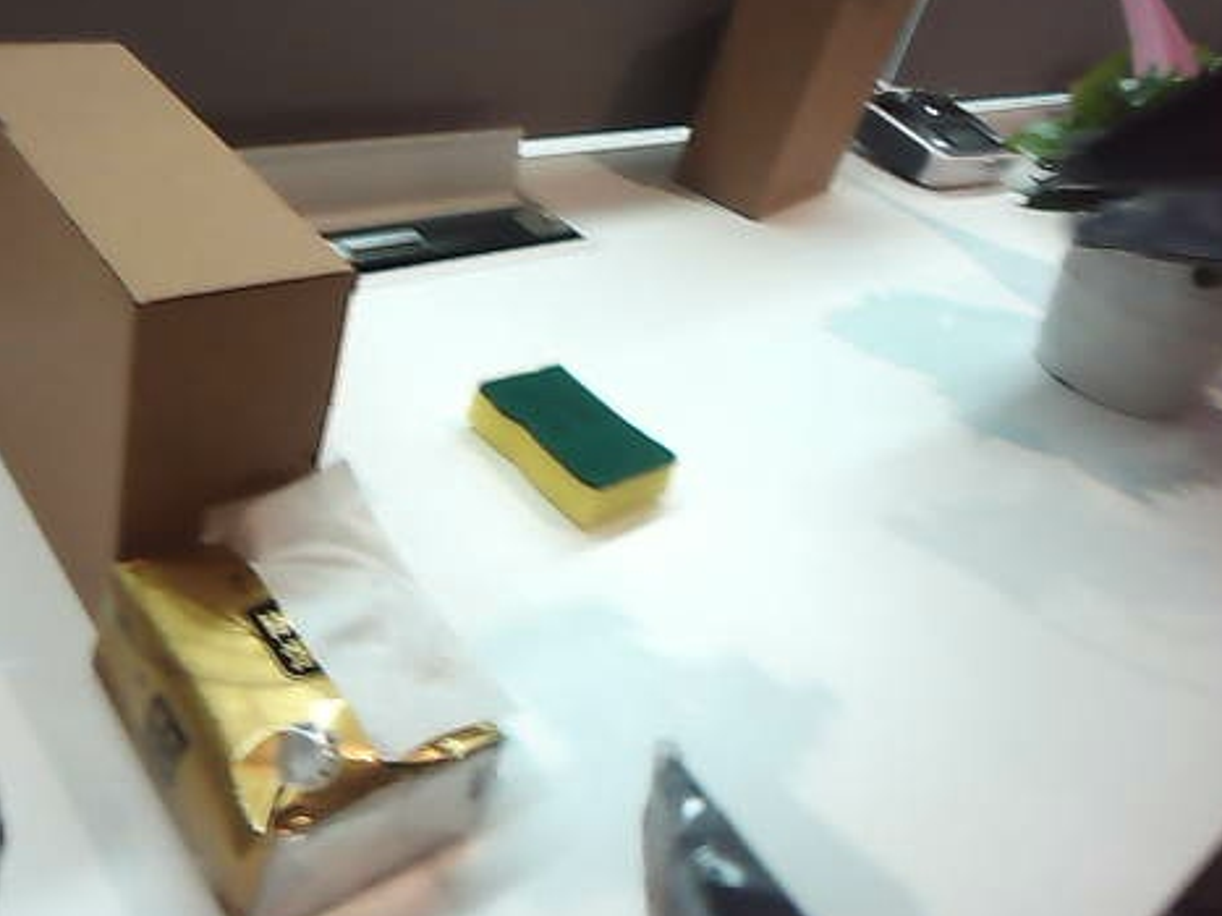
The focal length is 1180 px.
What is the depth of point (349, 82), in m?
0.896
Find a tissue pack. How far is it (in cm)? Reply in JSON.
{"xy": [283, 741], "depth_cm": 40.1}
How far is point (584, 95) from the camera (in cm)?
106.8
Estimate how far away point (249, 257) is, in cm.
44.8
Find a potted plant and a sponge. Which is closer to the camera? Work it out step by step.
Potted plant: at (1147, 325), depth ≈ 86.6 cm
Sponge: at (574, 440), depth ≈ 65.9 cm
Compare the depths: 65.9 < 86.6
Answer: sponge
